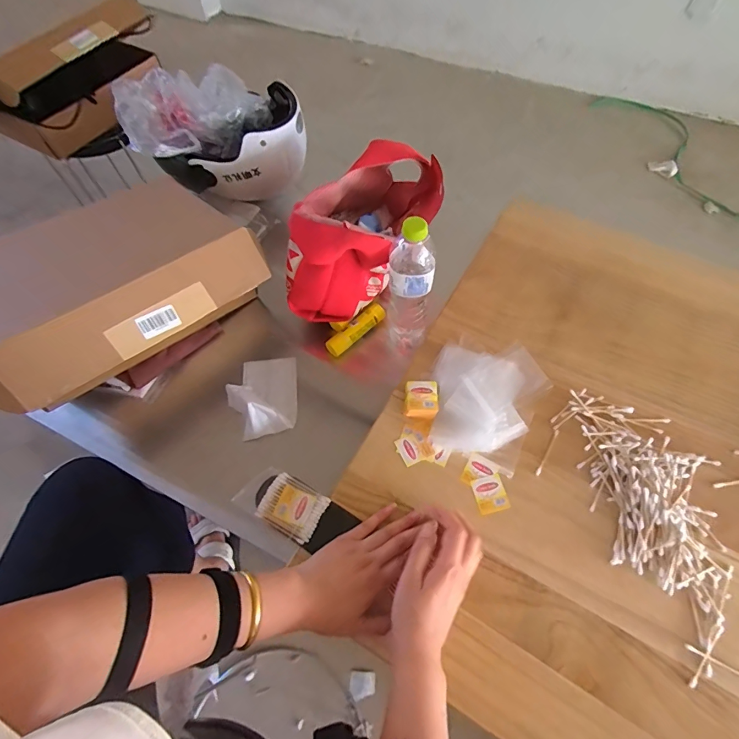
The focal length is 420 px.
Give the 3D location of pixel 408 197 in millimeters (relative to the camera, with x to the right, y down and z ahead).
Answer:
(68, -298, 716)

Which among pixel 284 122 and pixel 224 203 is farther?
pixel 224 203

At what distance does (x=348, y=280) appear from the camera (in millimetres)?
632

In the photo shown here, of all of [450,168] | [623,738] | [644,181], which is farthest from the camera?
[450,168]

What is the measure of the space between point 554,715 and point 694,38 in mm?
2338

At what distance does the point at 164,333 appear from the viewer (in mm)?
576

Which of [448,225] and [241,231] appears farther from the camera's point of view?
[448,225]

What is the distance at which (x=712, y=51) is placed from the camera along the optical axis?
163.2cm

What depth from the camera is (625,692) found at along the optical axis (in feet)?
1.39

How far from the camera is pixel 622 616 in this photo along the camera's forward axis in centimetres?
45.3

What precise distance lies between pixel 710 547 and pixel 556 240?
501 mm

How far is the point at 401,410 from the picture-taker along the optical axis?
1.898 feet

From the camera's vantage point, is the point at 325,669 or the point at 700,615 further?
the point at 325,669

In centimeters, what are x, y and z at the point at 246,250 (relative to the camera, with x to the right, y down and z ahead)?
(-17.7, -17.2, 60.2)

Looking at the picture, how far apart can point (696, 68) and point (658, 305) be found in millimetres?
1788

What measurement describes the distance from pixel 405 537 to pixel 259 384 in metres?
0.33

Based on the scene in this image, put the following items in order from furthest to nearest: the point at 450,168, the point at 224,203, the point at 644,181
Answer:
the point at 450,168, the point at 644,181, the point at 224,203

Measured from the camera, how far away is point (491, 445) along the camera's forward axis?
21.33 inches

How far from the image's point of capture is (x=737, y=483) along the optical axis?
20.30 inches

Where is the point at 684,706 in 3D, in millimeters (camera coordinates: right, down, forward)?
(316, 337, 416)

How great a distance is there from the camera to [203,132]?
2.482 ft

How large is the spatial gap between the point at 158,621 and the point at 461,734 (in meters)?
0.64

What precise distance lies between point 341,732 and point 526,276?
637 mm
